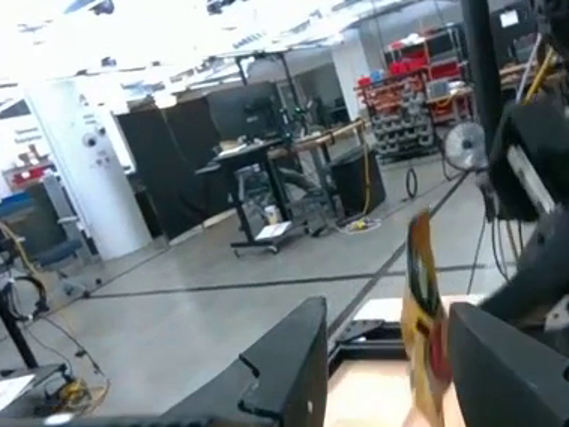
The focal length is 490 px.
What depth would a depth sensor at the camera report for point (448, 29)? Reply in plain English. Point (448, 29) appears at a camera distance of 16.9 feet.
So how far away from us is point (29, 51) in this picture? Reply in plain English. Relative to the camera, point (29, 51) sits at a depth of 17.6 feet.
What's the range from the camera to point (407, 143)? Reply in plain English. Judging by eye, point (407, 143) is 17.7 feet from the camera.
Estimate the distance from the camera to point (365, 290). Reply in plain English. Point (365, 290) appears at a camera distance of 10.0 feet.
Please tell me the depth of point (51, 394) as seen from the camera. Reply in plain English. Point (51, 394) has a depth from the camera of 9.7 feet.
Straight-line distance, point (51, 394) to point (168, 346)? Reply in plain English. Point (51, 394) and point (168, 346) are 2.3 feet apart.
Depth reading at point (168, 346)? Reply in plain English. Point (168, 346) is at a depth of 10.6 feet.
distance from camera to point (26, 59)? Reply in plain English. Along the camera's viewing axis, point (26, 59) is 17.6 feet out.
